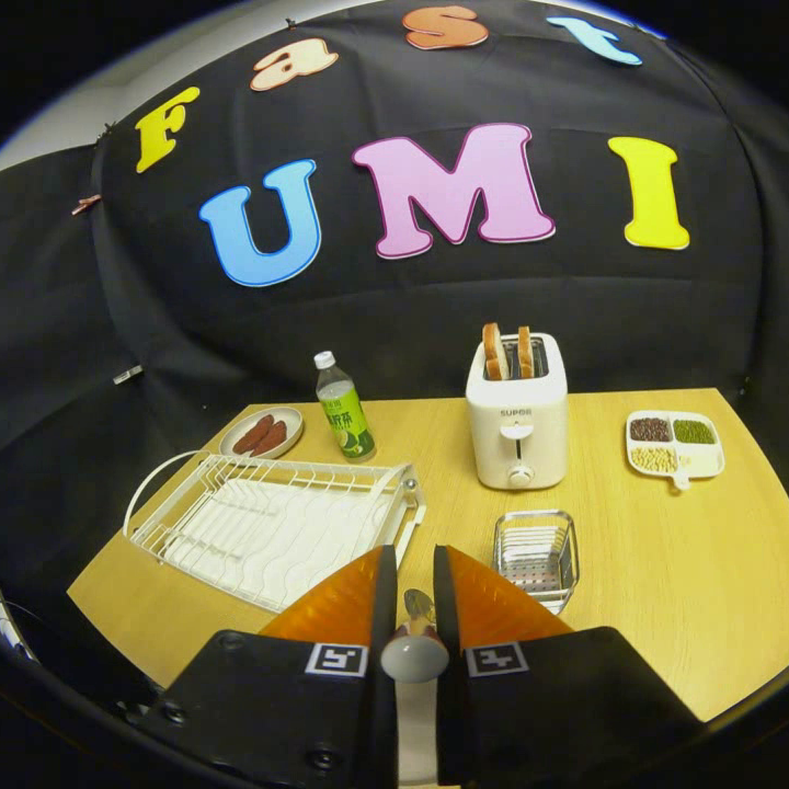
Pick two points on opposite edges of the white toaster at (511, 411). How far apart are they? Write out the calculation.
Real span ≈ 11.3 cm
Edges: (469, 412), (567, 410)
Apparent span = √((567 - 469)² + (412 - 410)²) = 98 px
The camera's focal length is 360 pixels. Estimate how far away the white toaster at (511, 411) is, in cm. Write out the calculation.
Distance from the camera = focal length · real span / apparent span = 360 · 11.3 / 98 = 41.5 cm
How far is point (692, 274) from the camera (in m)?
0.55
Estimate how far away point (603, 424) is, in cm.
54.1
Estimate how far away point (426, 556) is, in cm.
39.4
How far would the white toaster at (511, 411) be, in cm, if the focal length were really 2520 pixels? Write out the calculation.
Distance from the camera = focal length · real span / apparent span = 2520 · 11.3 / 98 = 290.6 cm
